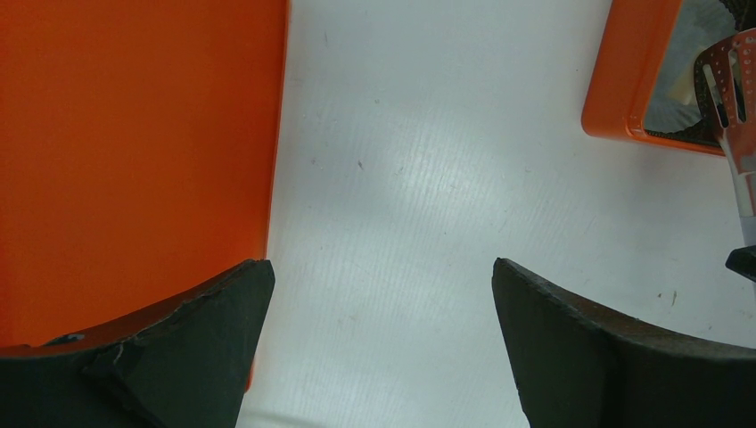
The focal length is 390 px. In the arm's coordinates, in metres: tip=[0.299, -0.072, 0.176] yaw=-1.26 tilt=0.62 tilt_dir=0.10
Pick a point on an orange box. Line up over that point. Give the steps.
Orange box: at (143, 82)
Going straight down, the gripper lands at: (352, 188)
Gap right in the picture ≈ -0.139 m
Gap up in the picture ≈ 0.076 m
Picture right, in the arm's axes = (cos(yaw), sin(yaw)) = (cos(-1.26), sin(-1.26)) = (0.306, -0.952)
Picture up, in the arm's axes = (-sin(yaw), cos(yaw)) = (0.952, 0.306)
Move = gap right * picture right + gap up * picture up = -0.139 * (0.306, -0.952) + 0.076 * (0.952, 0.306) = (0.030, 0.156) m
Target = tip + move = (0.299, -0.072) + (0.030, 0.156) = (0.329, 0.084) m
Distance to move = sqrt(0.030^2 + 0.156^2) = 0.159 m
Lined up before moving (within 0.02 m)? 0.159 >= 0.02, so no
